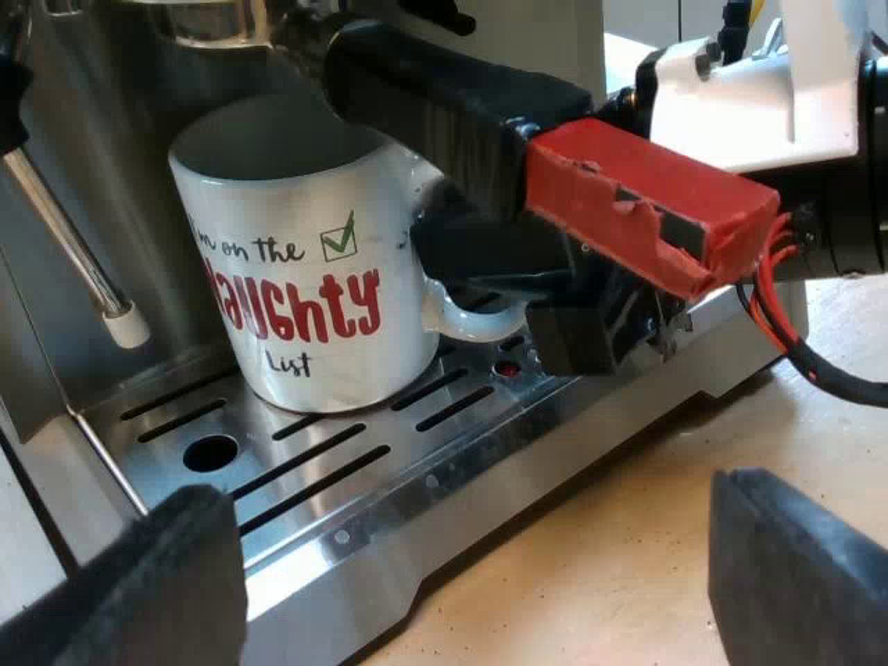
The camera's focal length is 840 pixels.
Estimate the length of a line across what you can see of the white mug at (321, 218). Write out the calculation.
Physical span: about 11.1 cm
Edges: (260, 97), (405, 384)
Span in pixels = sqrt((405 - 260)^2 + (384 - 97)^2) = 322 px
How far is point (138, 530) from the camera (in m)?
0.101
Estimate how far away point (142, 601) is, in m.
0.089
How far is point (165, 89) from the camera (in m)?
0.289
